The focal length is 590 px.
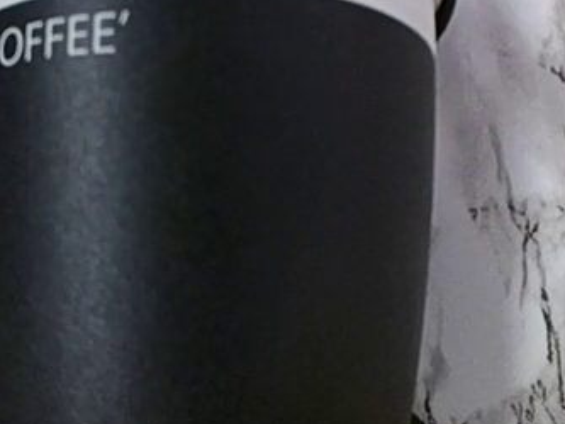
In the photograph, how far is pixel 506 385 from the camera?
0.405 feet

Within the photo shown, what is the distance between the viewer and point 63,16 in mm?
52

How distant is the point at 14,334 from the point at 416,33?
5.7 centimetres

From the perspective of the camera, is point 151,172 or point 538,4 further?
point 538,4

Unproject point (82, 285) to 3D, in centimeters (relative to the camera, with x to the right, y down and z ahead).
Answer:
(-1.9, 0.7, 5.4)

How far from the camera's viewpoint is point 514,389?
0.123m

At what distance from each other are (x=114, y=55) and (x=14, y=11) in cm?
1.4

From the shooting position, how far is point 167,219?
5.4 cm

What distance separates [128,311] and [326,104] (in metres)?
0.028

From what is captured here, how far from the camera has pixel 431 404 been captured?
0.123 meters

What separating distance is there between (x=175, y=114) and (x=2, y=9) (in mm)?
24

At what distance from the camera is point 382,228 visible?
0.064m

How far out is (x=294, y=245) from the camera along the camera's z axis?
5.8 centimetres

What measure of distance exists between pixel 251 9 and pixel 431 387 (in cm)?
9.9

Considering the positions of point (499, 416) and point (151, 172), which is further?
point (499, 416)

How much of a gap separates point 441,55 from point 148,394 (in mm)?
115

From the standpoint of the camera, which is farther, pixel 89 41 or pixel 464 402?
pixel 464 402

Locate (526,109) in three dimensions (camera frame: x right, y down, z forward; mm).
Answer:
(61, -24, 136)

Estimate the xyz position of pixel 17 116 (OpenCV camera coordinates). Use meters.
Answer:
(-0.027, -0.010, 0.055)

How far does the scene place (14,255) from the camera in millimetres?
56

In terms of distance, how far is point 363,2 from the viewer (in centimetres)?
5.9
